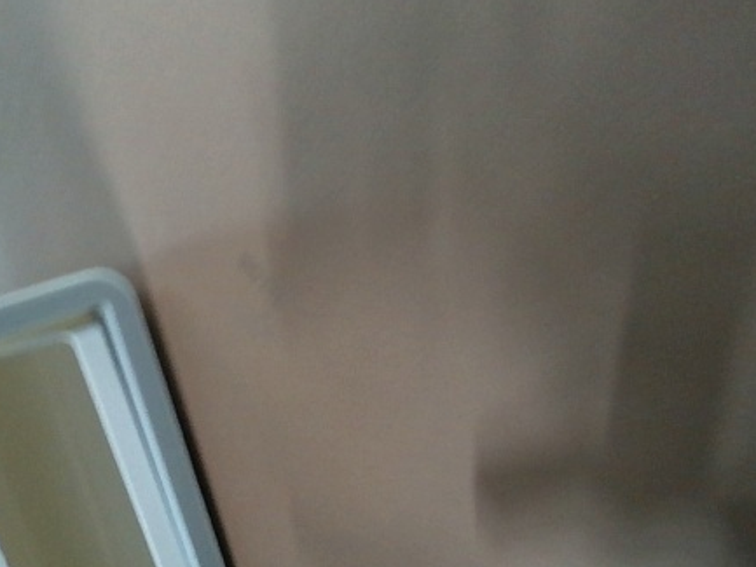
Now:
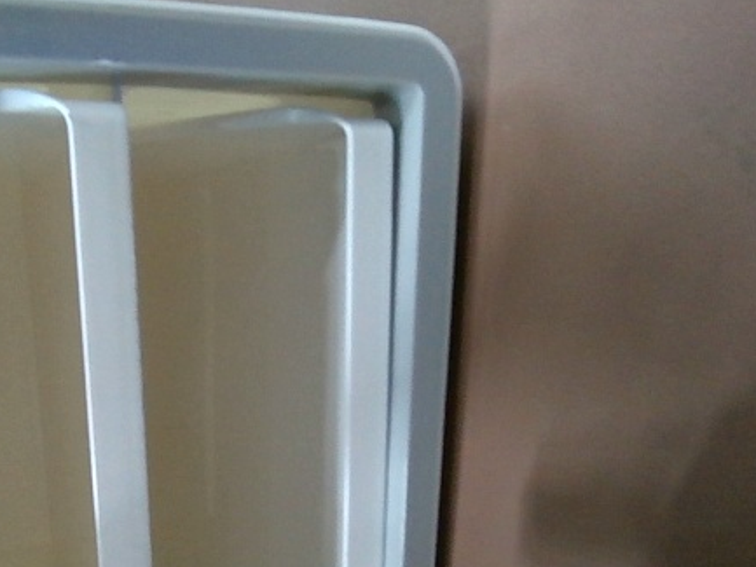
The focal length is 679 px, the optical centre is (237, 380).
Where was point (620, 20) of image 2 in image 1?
[187, 263]
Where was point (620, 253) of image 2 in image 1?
[231, 382]
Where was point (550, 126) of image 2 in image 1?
[182, 314]
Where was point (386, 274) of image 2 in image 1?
[129, 413]
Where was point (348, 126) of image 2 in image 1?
[75, 337]
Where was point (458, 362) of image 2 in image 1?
[194, 448]
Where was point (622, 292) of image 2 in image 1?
[239, 401]
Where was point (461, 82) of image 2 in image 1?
[133, 286]
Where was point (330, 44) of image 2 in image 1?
[43, 303]
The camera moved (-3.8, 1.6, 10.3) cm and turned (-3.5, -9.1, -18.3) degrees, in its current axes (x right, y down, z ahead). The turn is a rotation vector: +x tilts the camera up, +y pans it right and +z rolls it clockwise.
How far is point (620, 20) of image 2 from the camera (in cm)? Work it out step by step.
Same point in image 1: (187, 263)
Lens distortion: small
With the camera's turn undone = (187, 263) rotated by (3.5, 9.1, 18.3) degrees = (340, 227)
Parallax in x = 340 − 620 = -280 px
Pixels from centre = 340 − 237 = 103 px
Depth = (focal length × move right − pixels from centre × move ahead) / parallax = (679 × (-3.8) − 103 × 10.3) / (-280) = (-2580.2 − 1060.9) / (-280) = -3641.1 / (-280) = 13.0 cm
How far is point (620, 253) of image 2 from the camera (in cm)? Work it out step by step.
Same point in image 1: (231, 382)
Lens distortion: small
With the camera's turn undone = (231, 382) rotated by (3.5, 9.1, 18.3) degrees = (344, 356)
Parallax in x = 344 − 620 = -276 px
Pixels from centre = 344 − 237 = 107 px
Depth = (focal length × move right − pixels from centre × move ahead) / parallax = (679 × (-3.8) − 107 × 10.3) / (-276) = (-2580.2 − 1102.1) / (-276) = -3682.3 / (-276) = 13.3 cm
